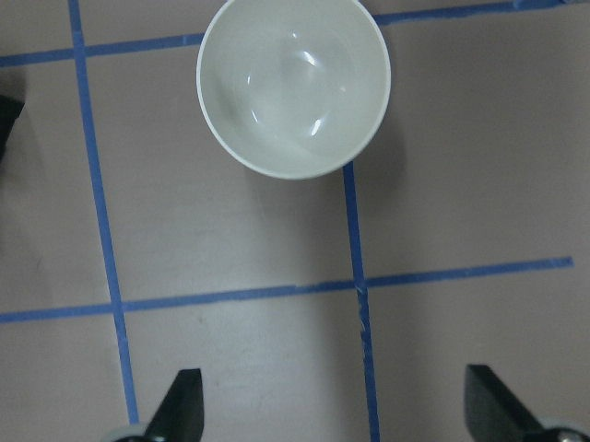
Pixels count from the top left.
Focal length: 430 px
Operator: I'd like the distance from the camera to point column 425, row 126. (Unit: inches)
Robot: That's 15.8 in.
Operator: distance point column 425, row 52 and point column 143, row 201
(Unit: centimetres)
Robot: Roughly 30.0 cm.
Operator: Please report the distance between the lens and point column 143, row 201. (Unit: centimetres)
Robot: It's about 41.1 cm away.
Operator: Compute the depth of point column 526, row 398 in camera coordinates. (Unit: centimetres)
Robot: 43.1 cm, roughly.
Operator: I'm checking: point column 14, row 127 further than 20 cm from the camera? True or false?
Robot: true
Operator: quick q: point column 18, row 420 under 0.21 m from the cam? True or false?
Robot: false
